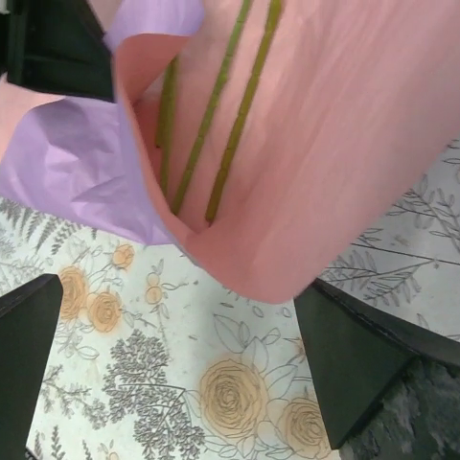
Q: lateral offset of the thin green stem @ (264, 47) from the end effector's fingertips. Use centimeters.
5.1 centimeters to the right
How much further along its pointing direction must the tool tip go to reach the level of the thin green stem @ (264, 47) in centimeters?
16.4 centimeters
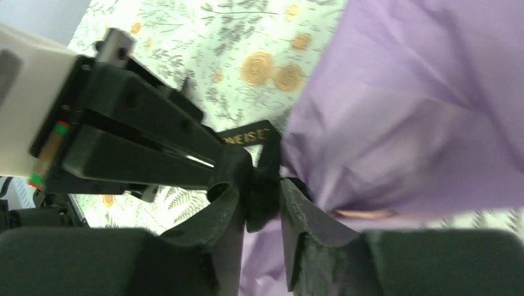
Q: lateral offset of the lilac paper @ (403, 143) from the end effector's fingertips. Use centimeters.
8.4 centimeters to the right
How much further along its pointing direction must the tool tip go to reach the level of the lilac paper @ (403, 143) in centimeters?
2.5 centimeters
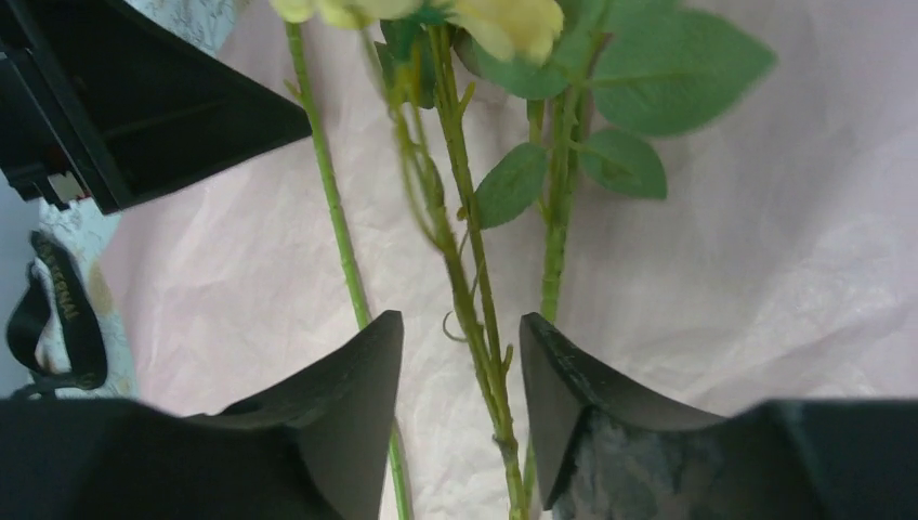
Q: lateral offset of the thin green stem @ (403, 490) from the end effector's fingertips. Use centimeters.
2.8 centimeters to the left
